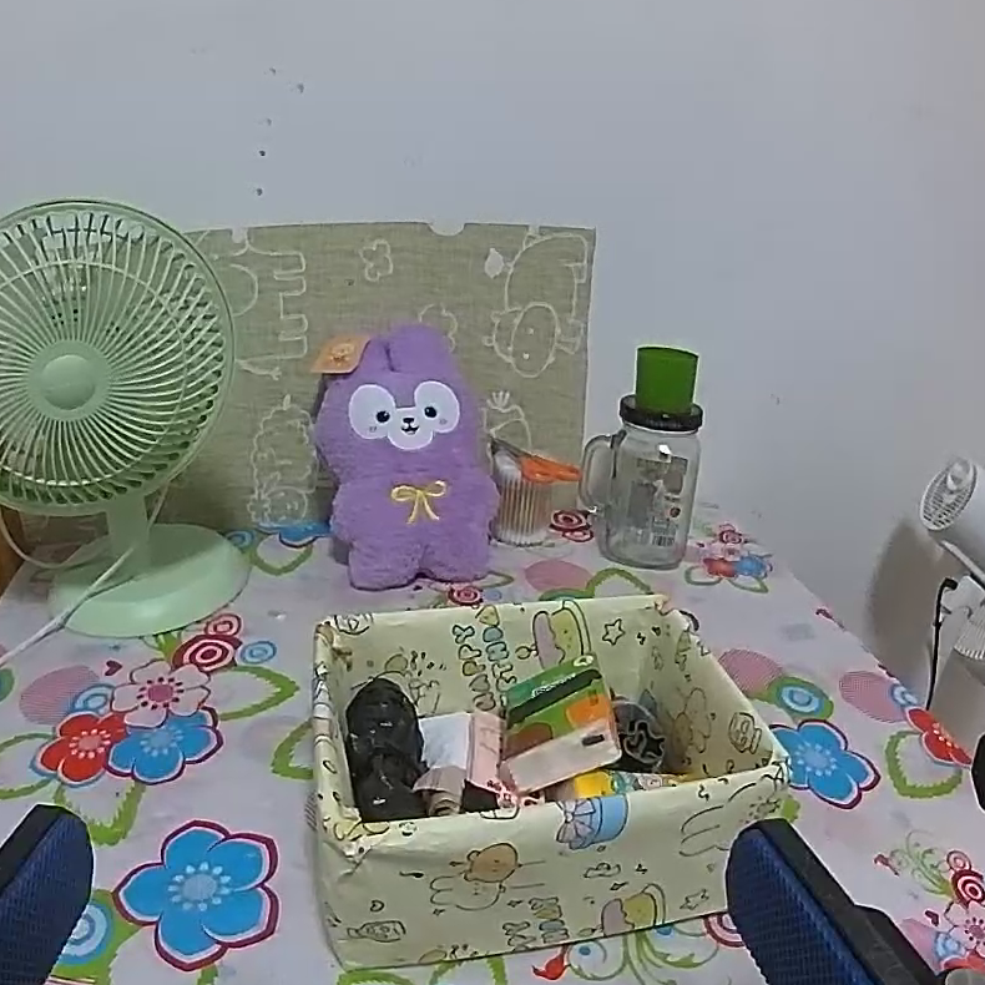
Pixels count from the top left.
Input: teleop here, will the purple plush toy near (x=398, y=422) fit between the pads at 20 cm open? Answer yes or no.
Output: yes
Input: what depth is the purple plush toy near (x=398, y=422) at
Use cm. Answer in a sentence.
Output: The estimated depth of the purple plush toy near (x=398, y=422) from the camera is 61.0 cm.
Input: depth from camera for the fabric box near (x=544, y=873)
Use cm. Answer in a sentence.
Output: The fabric box near (x=544, y=873) sits 28.2 cm from the camera.
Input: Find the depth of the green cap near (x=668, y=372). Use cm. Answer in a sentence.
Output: The green cap near (x=668, y=372) appears at a camera distance of 58.1 cm.
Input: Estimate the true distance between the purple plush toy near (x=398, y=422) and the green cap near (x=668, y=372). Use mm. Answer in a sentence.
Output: The 3D distance between the purple plush toy near (x=398, y=422) and the green cap near (x=668, y=372) comes to 226 mm.
